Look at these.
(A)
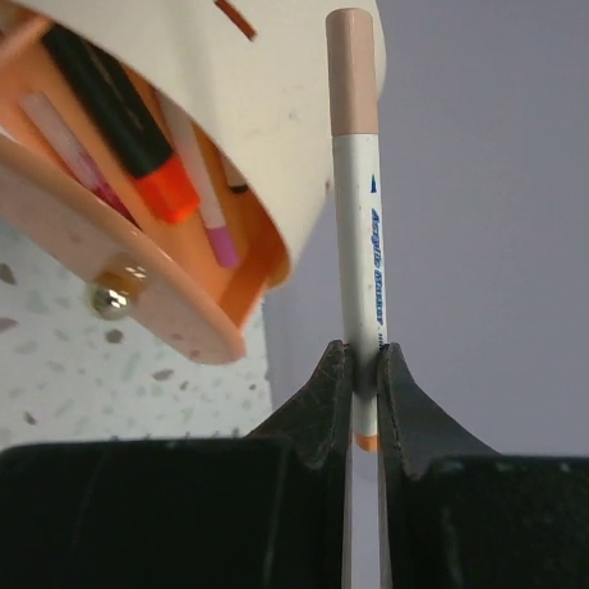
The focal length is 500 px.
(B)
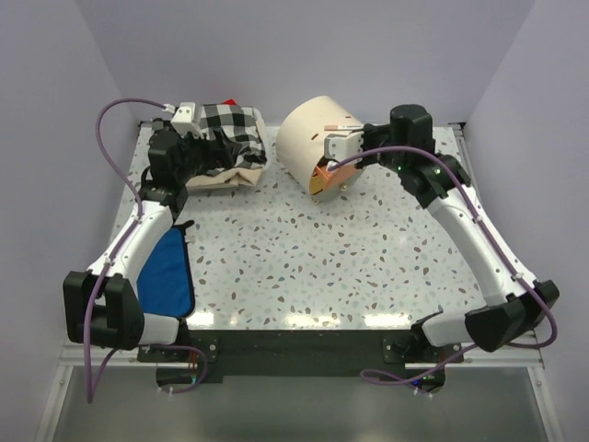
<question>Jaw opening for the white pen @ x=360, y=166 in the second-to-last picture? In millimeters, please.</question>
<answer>11 mm</answer>
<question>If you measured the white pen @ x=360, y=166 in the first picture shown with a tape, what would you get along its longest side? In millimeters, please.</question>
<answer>110 mm</answer>
